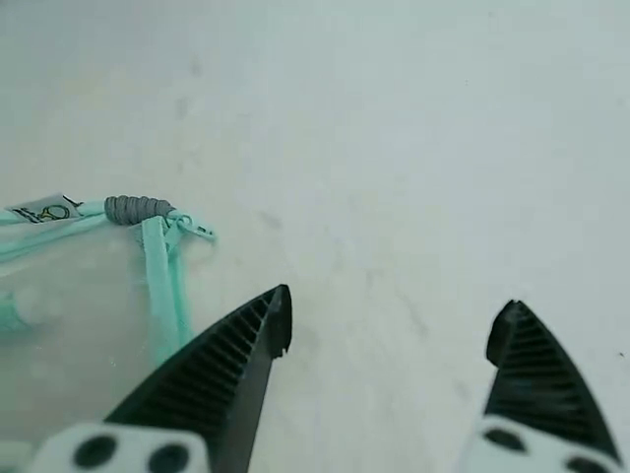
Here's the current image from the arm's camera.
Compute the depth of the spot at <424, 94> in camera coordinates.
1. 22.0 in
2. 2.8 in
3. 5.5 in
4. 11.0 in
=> 4
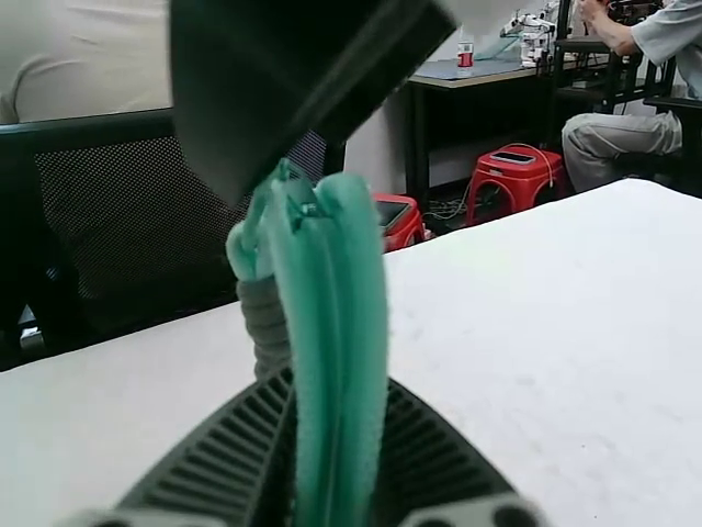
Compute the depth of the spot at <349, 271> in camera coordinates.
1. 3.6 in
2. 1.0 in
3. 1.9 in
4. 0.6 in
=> 1
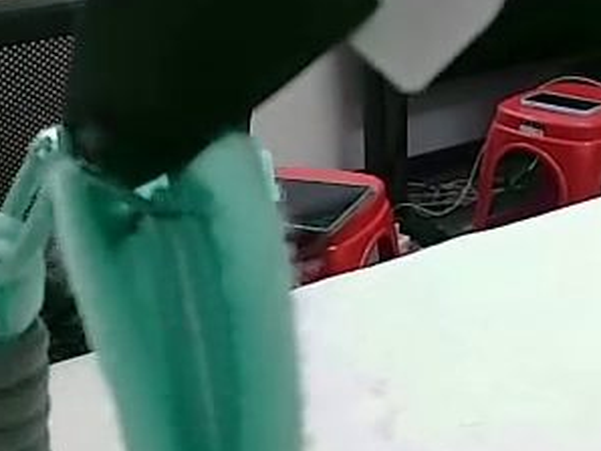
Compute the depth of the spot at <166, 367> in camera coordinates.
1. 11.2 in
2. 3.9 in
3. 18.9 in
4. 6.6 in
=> 2
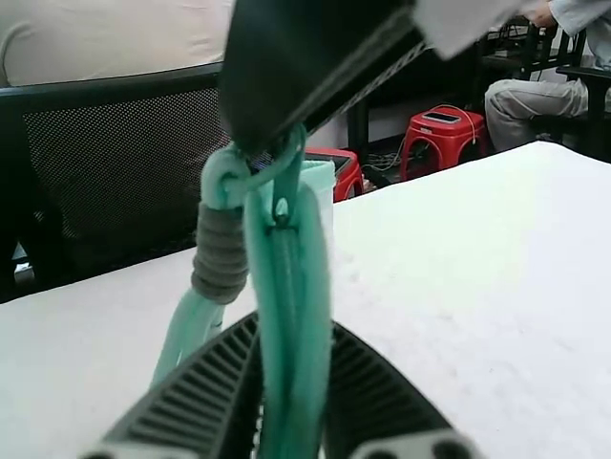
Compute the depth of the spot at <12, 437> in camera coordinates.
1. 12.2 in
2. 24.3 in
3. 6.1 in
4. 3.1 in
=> 1
